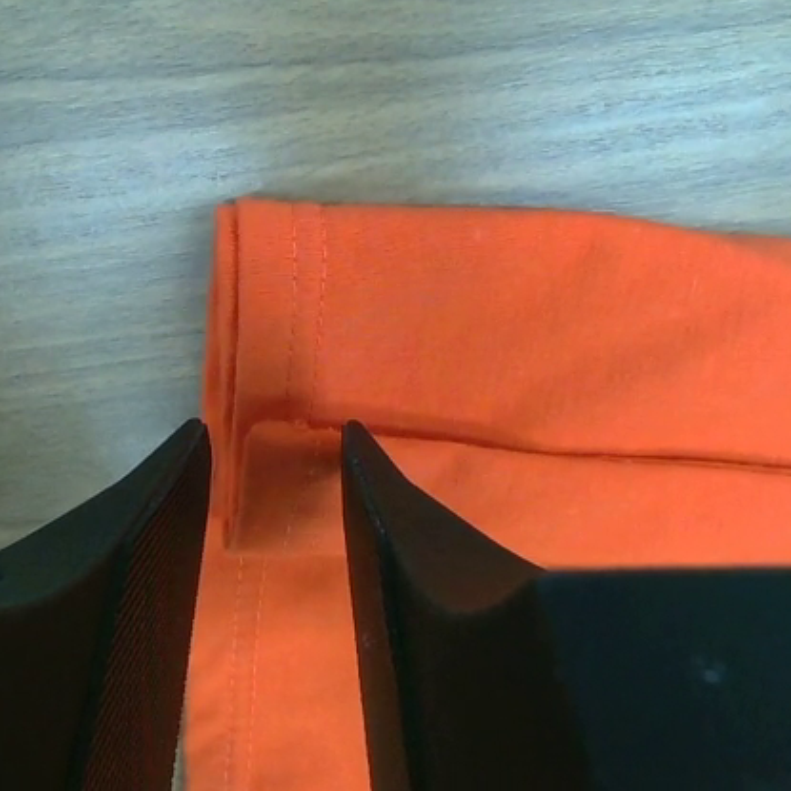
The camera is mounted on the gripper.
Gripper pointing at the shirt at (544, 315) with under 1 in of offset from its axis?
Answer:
no
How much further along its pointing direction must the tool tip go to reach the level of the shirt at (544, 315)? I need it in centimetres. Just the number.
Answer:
2.6
